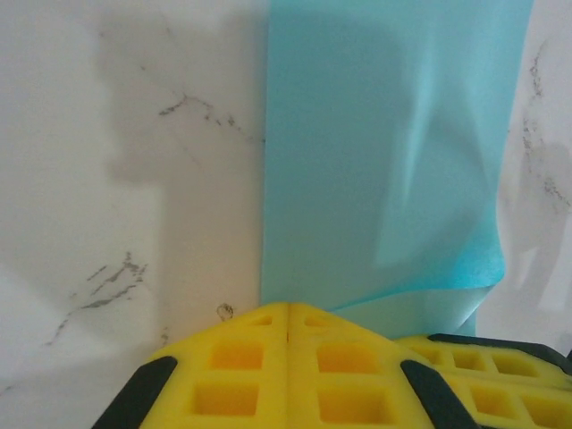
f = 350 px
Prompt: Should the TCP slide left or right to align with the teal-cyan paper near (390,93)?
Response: Right, judging by the image.

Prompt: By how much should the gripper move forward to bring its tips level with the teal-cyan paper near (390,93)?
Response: That'd be 2.9 cm.

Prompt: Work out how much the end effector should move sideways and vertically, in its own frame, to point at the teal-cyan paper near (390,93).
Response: Move the gripper 2.7 cm to the right and 5.5 cm up.

